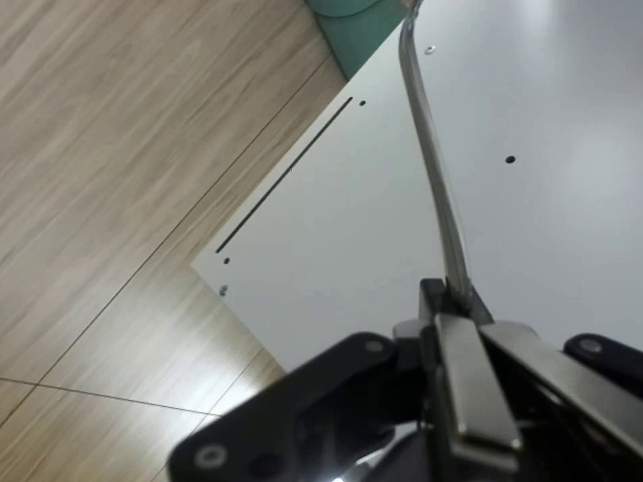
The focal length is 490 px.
**Question:** Estimate the distance between the camera and pixel (230, 174).
[1] 1.87 metres
[2] 3.52 metres
**Answer:** 1

**Question:** Estimate the distance between the camera and pixel (532, 304).
[1] 0.23 metres
[2] 0.36 metres
**Answer:** 1

**Question:** Estimate the distance between the camera and pixel (515, 42).
[1] 0.49 metres
[2] 0.30 metres
**Answer:** 2

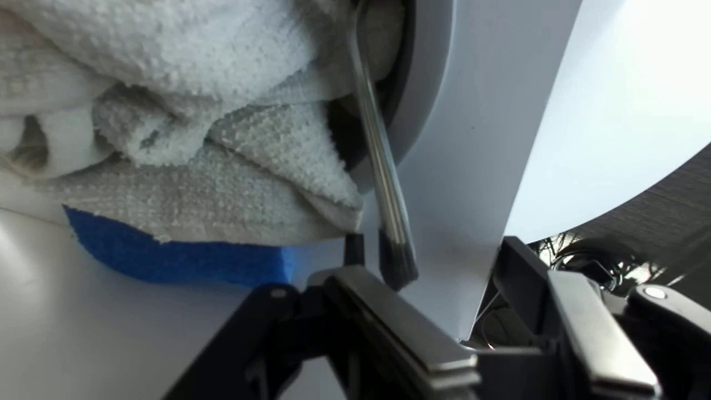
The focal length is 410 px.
**Question:** Estimate the distance between the camera and the cloth at (195, 117).
[1] 0.09 metres
[2] 0.13 metres
[3] 0.06 metres
[4] 0.04 metres
**Answer:** 2

**Question:** Estimate the distance between the camera and pixel (425, 162).
[1] 0.10 metres
[2] 0.15 metres
**Answer:** 2

**Question:** Estimate the distance between the camera and pixel (65, 361).
[1] 0.17 metres
[2] 0.08 metres
**Answer:** 1

